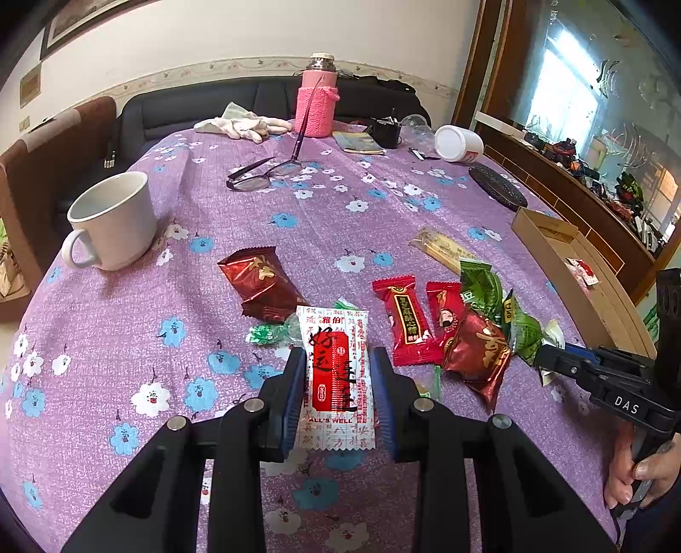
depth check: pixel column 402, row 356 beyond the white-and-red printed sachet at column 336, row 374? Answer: yes
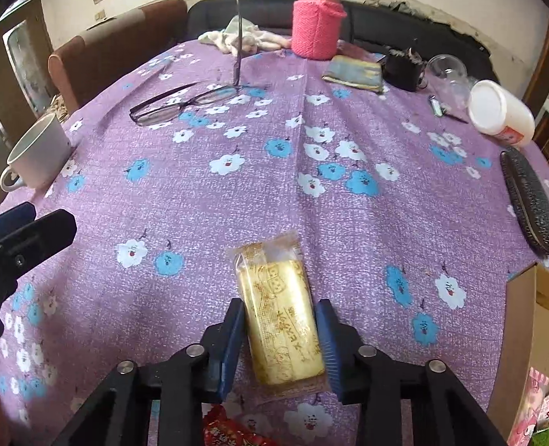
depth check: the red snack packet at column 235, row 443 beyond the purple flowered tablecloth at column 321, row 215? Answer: no
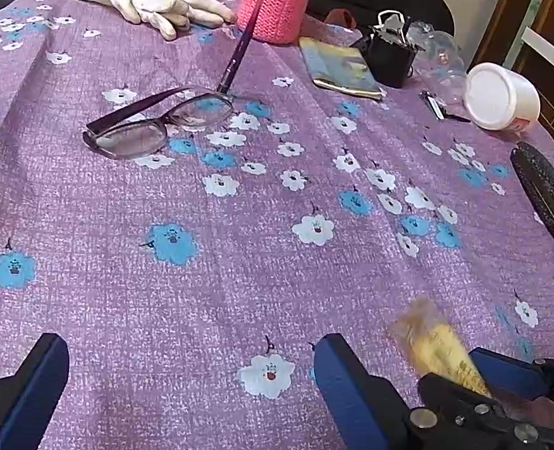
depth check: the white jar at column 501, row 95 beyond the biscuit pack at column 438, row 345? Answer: yes
